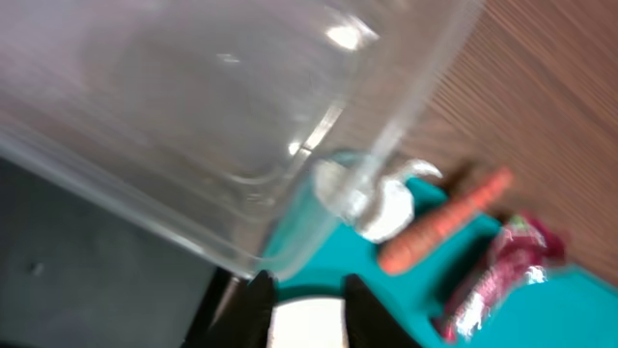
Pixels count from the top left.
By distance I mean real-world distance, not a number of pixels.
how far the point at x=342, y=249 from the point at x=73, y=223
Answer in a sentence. They're about 21 cm apart.
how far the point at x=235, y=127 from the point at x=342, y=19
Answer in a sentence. They're about 12 cm apart.
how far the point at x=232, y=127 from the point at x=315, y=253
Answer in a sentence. They're about 13 cm apart.
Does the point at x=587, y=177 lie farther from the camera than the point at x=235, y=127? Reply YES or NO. YES
